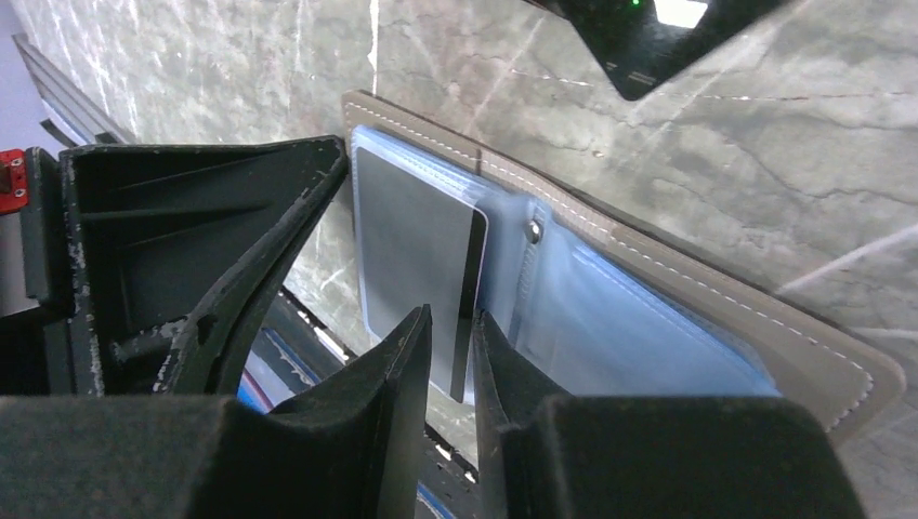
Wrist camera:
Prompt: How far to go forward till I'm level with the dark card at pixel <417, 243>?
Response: Around 1.8 cm to go.

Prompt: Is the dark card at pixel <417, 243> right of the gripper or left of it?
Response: Easy: left.

